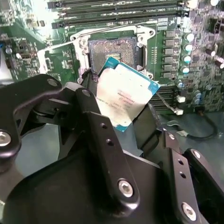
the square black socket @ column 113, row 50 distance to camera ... 9.3 inches.
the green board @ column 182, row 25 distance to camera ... 8.8 inches.
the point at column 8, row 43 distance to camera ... 9.2 inches.
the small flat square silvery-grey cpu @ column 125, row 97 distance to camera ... 6.0 inches.
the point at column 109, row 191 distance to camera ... 2.4 inches.
